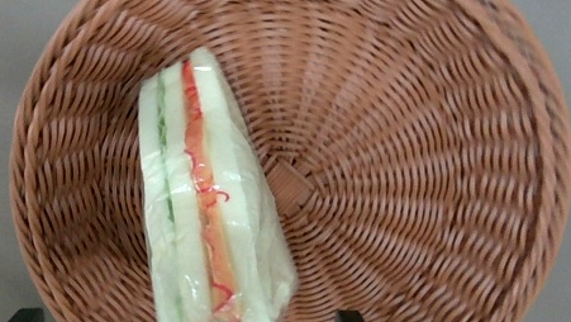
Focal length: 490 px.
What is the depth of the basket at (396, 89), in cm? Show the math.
Actual size ≈ 29.0 cm
Edges: (26, 264), (552, 68)
Apparent size = √((552 - 26)² + (264 - 68)²) = 561 px
Depth = focal length · actual size / apparent size = 490 · 29.0 / 561 = 25.3 cm
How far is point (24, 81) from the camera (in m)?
0.301
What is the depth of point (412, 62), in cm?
27.9
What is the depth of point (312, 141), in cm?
28.9
